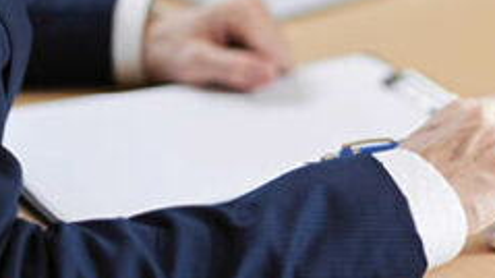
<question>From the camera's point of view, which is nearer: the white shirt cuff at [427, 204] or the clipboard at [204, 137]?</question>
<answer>the white shirt cuff</answer>
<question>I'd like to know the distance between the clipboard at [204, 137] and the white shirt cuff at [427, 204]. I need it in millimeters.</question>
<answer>around 249mm</answer>
